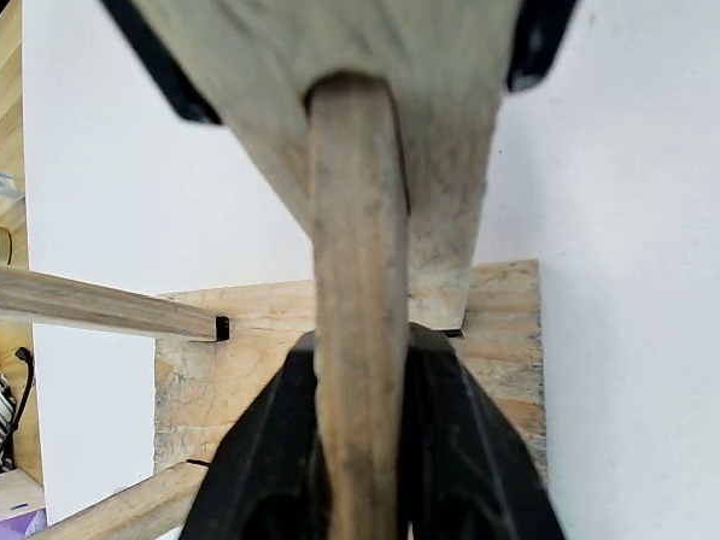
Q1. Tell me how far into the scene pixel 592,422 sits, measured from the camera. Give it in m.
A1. 0.138 metres

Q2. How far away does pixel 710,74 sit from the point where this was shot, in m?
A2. 0.144 metres

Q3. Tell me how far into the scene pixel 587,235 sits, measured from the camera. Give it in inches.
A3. 5.9 inches

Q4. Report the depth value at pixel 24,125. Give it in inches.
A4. 14.6 inches

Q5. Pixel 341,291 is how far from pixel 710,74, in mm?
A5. 185 millimetres

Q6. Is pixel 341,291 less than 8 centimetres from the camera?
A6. yes

